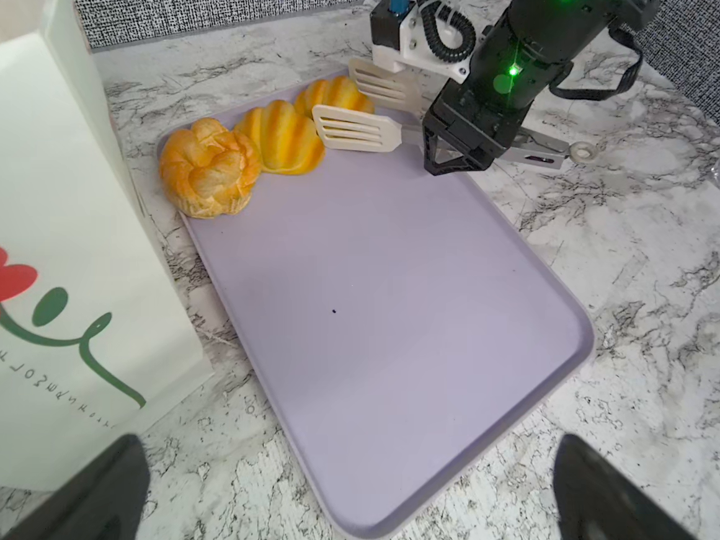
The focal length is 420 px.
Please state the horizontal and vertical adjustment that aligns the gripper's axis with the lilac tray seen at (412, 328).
It's 5.9 centimetres right and 14.4 centimetres down.
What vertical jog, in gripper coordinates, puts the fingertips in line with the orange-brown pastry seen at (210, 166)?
Shift 3.4 centimetres down.
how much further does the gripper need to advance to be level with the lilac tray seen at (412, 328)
The lilac tray is 20.6 centimetres ahead.
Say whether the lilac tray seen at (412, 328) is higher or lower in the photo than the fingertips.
The lilac tray seen at (412, 328) is higher in the photo.
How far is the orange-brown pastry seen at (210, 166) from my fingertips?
Something like 29.4 centimetres.
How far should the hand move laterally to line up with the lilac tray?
Approximately 5.9 centimetres right.
